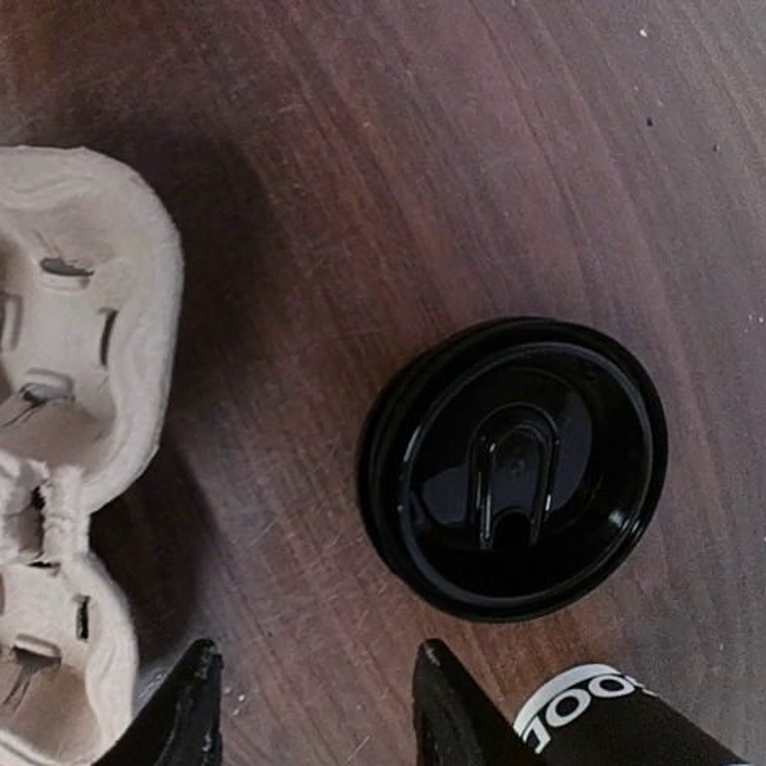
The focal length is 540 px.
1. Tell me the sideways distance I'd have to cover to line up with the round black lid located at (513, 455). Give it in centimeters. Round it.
6 cm right, more or less.
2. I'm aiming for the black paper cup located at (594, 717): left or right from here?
It's right for the black paper cup located at (594, 717).
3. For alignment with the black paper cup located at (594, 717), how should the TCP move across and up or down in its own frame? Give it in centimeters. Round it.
The in-plane displacement from the gripper axis to the black paper cup located at (594, 717) amounts to 11 cm right and 9 cm down.
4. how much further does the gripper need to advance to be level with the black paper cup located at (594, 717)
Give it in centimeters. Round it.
3 cm forward.
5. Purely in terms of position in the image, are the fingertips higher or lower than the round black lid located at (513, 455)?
In the image, the fingertips appear lower than the round black lid located at (513, 455).
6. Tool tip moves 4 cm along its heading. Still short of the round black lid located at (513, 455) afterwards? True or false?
True
